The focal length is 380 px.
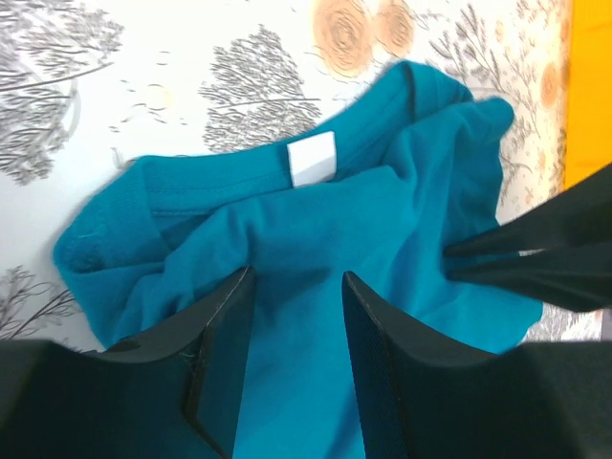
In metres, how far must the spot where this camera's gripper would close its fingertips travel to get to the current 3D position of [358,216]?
0.039

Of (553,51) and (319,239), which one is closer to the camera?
(319,239)

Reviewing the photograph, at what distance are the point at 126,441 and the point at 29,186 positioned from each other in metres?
0.093

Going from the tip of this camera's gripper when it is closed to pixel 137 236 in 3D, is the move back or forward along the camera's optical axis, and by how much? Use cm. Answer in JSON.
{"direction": "back", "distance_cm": 2.4}

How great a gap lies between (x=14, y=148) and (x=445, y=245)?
0.209 meters

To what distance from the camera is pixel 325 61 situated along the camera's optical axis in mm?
173

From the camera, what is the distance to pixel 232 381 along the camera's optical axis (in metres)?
0.104

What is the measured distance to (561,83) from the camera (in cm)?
35.2

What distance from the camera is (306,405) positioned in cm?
17.0

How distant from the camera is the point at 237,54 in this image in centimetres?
14.5

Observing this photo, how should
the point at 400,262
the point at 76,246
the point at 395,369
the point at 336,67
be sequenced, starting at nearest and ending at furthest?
the point at 395,369 < the point at 76,246 < the point at 336,67 < the point at 400,262

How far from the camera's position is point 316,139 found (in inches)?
6.50

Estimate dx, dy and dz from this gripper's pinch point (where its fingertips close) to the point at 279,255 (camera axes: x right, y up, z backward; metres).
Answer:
(-0.006, 0.009, -0.001)

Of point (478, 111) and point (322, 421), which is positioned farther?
point (478, 111)

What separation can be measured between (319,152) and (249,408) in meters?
0.113

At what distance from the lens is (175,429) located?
6.2 cm

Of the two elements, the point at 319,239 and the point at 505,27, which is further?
the point at 505,27

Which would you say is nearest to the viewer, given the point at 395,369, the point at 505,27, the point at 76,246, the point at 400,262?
the point at 395,369

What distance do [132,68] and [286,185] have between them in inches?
2.82

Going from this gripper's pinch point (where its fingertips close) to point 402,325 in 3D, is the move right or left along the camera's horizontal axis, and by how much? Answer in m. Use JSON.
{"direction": "right", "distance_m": 0.026}

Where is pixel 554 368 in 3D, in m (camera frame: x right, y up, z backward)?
(0.021, -0.011, -0.031)

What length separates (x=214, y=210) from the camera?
0.144 m

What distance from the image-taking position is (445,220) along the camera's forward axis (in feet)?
0.725

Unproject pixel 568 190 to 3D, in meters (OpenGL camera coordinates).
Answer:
(0.136, 0.021, -0.186)

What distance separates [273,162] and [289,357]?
0.083 meters

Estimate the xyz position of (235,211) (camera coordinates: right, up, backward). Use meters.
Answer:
(-0.024, 0.008, -0.143)

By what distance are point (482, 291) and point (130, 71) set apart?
0.734 feet
